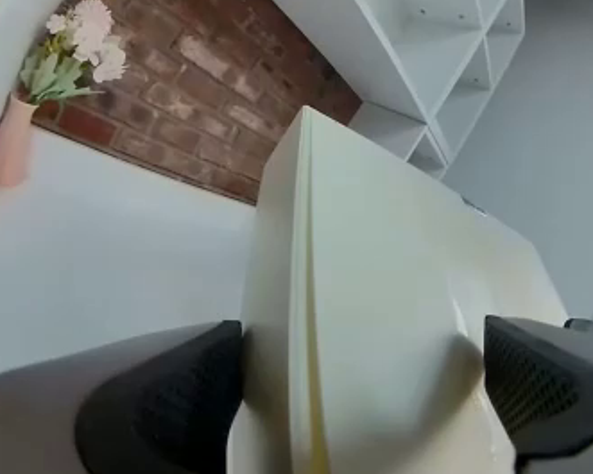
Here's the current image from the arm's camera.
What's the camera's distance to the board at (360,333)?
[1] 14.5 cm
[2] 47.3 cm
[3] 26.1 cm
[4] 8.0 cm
[4] 8.0 cm

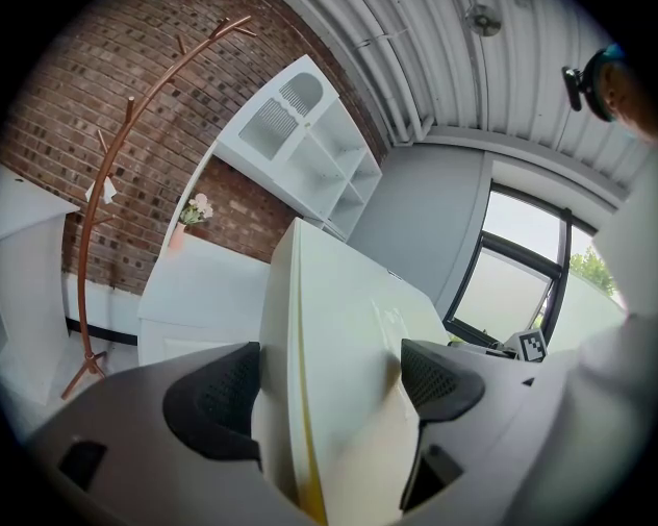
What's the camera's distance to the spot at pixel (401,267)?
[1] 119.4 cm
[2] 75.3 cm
[1] 119.4 cm

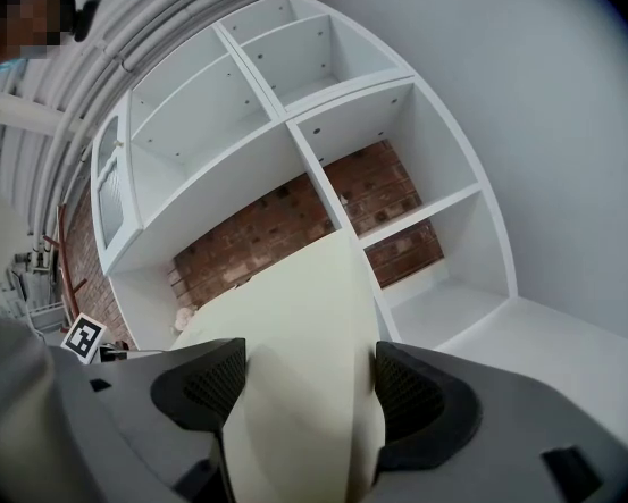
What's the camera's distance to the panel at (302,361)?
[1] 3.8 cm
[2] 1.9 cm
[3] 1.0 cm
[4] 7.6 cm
[4] 7.6 cm

